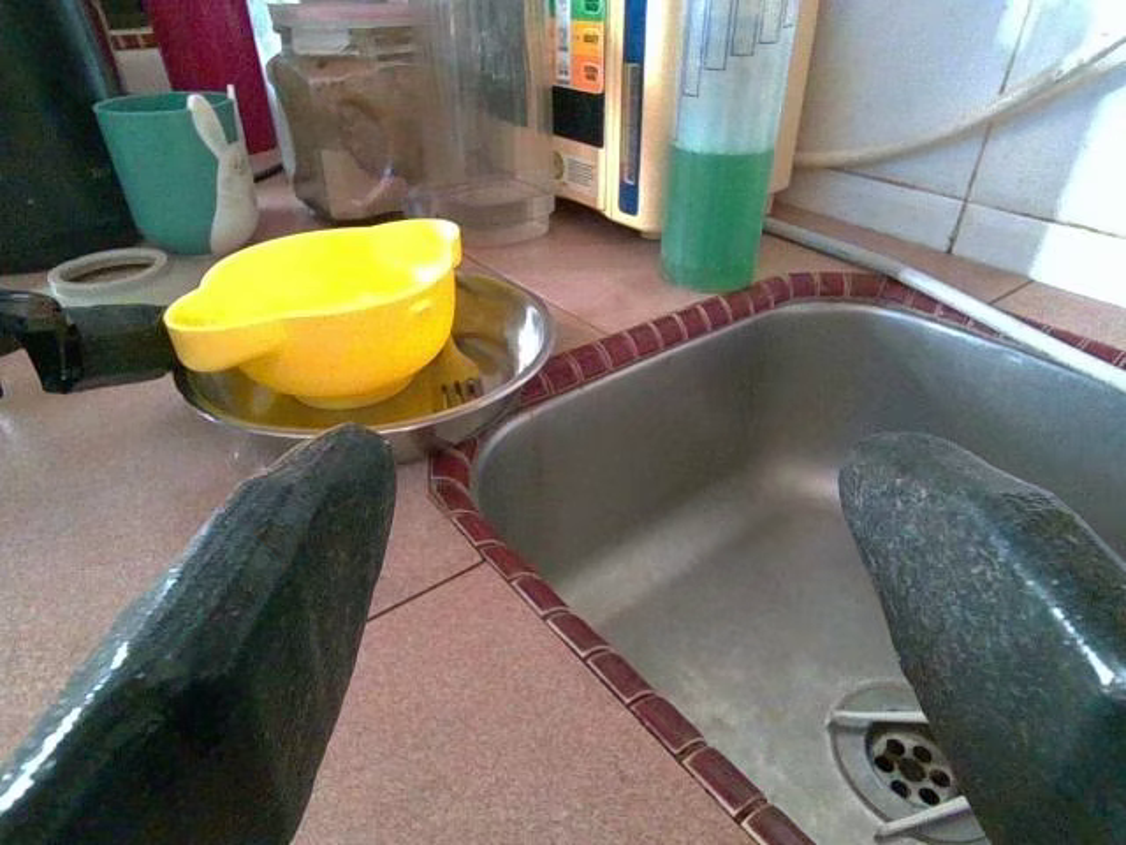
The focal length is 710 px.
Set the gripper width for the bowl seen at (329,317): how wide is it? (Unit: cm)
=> 11.3 cm
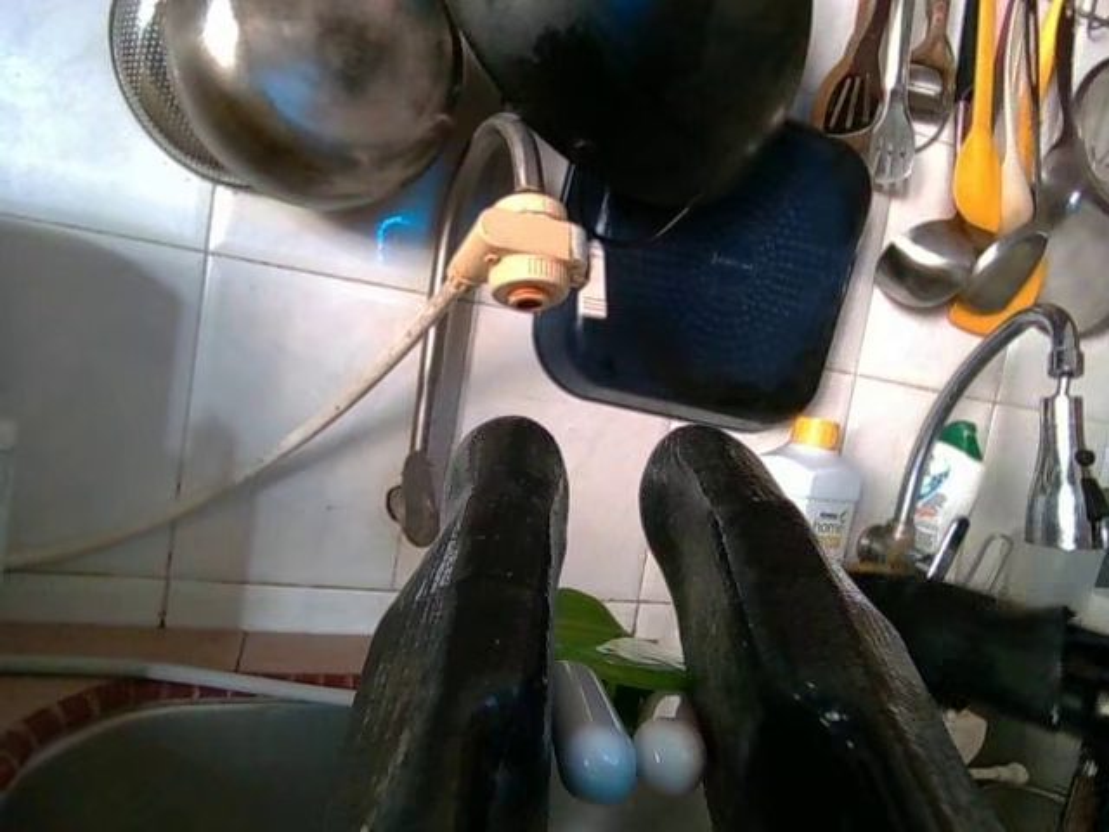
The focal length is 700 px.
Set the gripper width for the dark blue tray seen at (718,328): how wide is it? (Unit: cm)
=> 27.0 cm
